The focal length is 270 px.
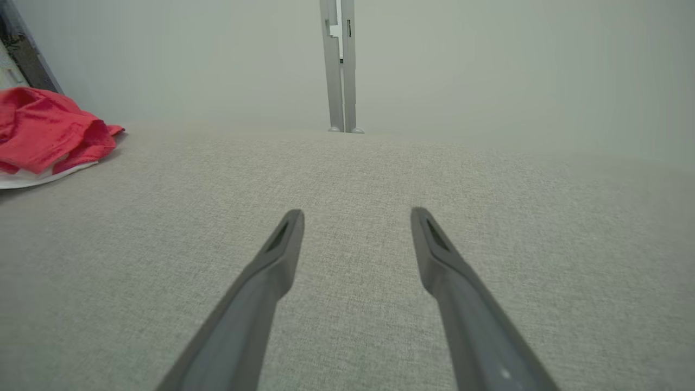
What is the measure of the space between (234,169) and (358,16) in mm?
499

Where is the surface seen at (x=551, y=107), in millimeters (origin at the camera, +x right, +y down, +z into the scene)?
(489, -207, 621)

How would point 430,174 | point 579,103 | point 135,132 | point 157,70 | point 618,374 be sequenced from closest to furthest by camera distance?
point 618,374 < point 430,174 < point 135,132 < point 579,103 < point 157,70

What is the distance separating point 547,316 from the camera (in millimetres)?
172

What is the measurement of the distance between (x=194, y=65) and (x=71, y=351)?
814mm

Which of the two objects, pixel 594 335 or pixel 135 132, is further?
pixel 135 132

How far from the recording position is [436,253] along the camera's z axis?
0.09m

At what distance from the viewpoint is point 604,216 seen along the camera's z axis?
9.67 inches

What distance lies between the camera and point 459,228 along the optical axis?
0.770ft

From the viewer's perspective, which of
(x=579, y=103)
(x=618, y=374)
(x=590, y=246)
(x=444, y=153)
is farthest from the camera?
(x=579, y=103)

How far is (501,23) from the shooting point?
55.2cm

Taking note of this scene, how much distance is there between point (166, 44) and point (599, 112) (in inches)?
45.03

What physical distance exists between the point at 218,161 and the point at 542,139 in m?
0.74

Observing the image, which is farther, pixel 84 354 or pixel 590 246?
pixel 590 246

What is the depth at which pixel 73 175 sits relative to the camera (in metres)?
0.34

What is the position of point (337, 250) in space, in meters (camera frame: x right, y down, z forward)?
(-0.007, 0.046, 0.219)

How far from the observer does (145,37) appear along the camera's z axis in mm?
753

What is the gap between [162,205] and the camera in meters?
0.28

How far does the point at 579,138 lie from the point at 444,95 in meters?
0.35

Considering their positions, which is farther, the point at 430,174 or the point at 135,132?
the point at 135,132

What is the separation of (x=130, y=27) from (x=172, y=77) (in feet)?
0.55

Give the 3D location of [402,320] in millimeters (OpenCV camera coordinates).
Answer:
(37, 81, 173)

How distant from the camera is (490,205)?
260 millimetres
